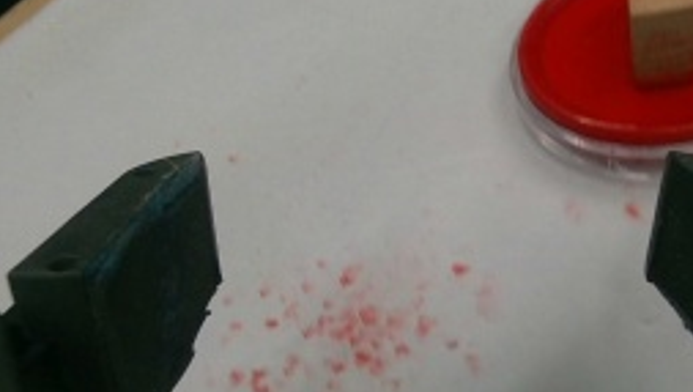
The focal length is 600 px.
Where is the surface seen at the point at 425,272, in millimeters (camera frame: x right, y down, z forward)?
(21, 20, 156)

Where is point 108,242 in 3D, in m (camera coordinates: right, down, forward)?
(-0.029, 0.006, 0.077)

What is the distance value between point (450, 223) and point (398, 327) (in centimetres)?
3.3

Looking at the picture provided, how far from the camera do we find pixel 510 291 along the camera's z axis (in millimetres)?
142

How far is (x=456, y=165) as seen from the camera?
17.4 centimetres

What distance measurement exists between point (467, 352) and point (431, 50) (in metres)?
0.115

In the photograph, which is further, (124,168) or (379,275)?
(124,168)

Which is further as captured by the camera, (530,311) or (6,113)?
(6,113)

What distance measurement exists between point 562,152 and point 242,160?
0.111m

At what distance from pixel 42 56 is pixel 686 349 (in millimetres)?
340

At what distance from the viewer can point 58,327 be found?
0.072 meters

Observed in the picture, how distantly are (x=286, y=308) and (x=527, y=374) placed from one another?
0.229ft

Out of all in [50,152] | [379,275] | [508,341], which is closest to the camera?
[508,341]

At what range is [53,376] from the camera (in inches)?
2.88

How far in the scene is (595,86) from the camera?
0.152m

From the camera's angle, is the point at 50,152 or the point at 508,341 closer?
the point at 508,341

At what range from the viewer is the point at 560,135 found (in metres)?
0.152

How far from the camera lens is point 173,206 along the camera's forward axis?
0.092 metres

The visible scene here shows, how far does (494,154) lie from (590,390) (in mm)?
74

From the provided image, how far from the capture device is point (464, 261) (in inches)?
6.01

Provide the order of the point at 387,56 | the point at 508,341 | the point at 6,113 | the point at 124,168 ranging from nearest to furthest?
the point at 508,341, the point at 387,56, the point at 124,168, the point at 6,113

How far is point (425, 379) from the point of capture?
13.8 centimetres

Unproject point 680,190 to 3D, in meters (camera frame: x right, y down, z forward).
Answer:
(0.054, -0.001, 0.091)
